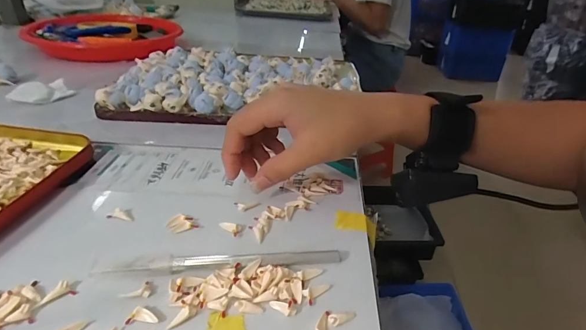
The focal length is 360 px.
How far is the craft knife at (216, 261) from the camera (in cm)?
23.0
